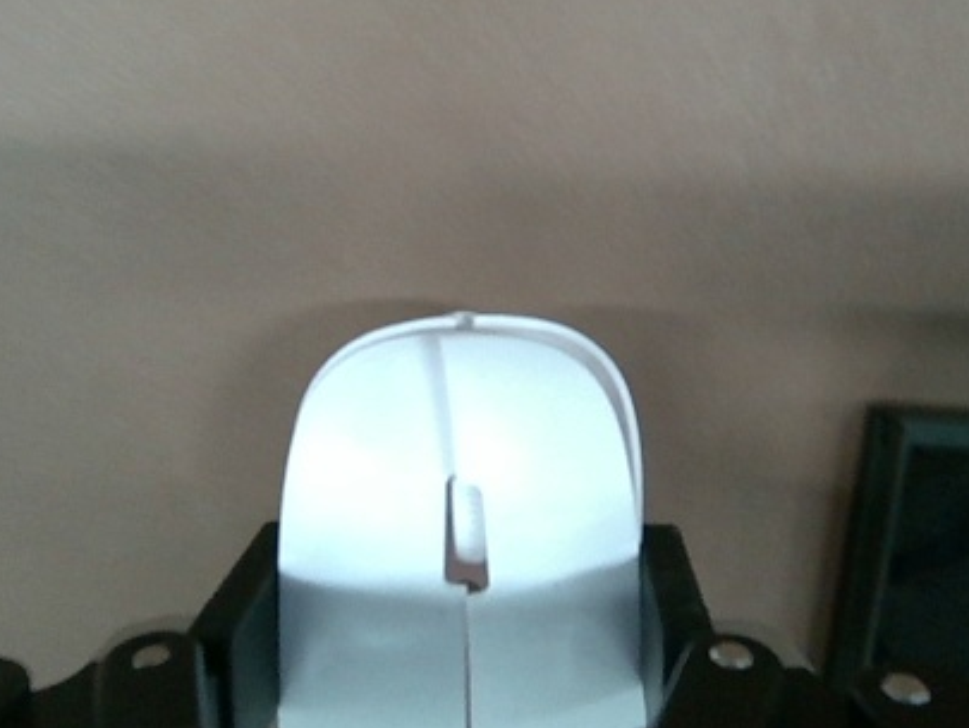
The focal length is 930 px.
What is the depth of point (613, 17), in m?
0.177
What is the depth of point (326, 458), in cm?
14.4
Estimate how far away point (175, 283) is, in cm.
17.5
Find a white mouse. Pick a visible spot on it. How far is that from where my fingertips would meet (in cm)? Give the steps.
Where the fingertips would meet: pixel (468, 605), depth ≈ 16.4 cm
White mouse: pixel (462, 470), depth ≈ 14.5 cm
Forward = object depth − fingertip depth = 14.5 − 16.4 = -1.9 cm
Right of the fingertips ≈ 0.0 cm
Down from the fingertips ≈ -2.9 cm
Total distance = √(forward² + right² + down²) = √((-1.9)² + 0.0² + (-2.9)²) = 3.5 cm
